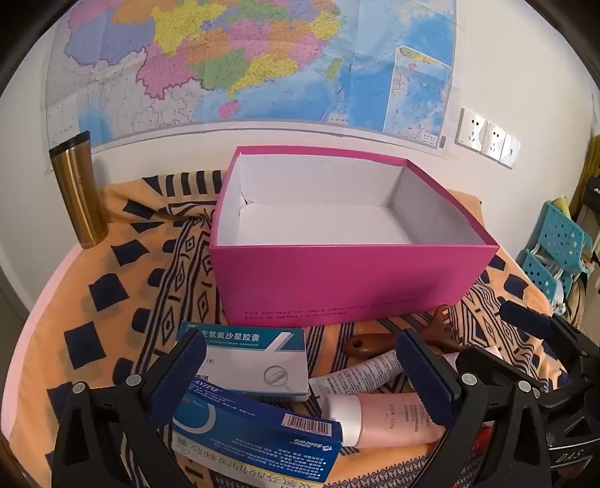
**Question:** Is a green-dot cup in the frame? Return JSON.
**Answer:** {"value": false}

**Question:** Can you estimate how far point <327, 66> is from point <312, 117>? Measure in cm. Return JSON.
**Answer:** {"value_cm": 9.5}

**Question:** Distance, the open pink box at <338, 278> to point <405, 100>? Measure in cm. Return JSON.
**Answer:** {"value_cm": 35.6}

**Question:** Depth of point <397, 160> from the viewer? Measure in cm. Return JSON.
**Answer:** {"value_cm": 33.4}

